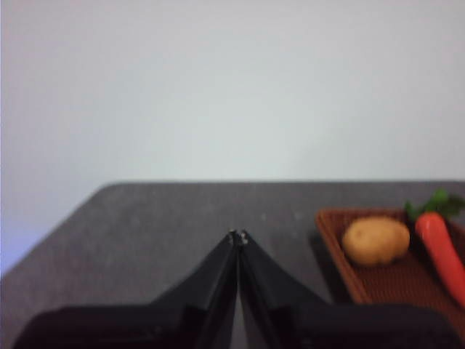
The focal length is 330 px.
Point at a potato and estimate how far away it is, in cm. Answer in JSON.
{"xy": [373, 240], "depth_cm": 42.7}
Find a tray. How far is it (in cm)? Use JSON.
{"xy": [410, 281], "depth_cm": 42.0}
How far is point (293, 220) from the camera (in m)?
0.60
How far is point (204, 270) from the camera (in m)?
0.10
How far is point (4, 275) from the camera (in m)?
0.45
